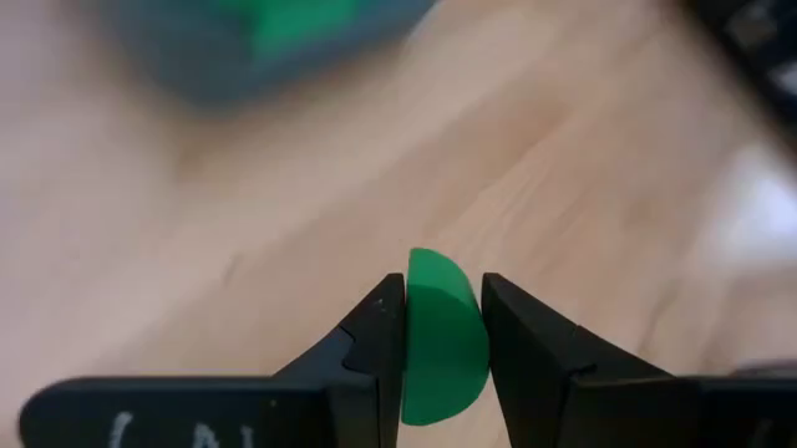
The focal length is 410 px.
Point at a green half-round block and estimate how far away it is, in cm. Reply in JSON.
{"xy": [443, 335], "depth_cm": 9.0}
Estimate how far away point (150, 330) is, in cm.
14.8
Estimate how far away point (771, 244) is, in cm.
34.1
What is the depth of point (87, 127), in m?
0.16
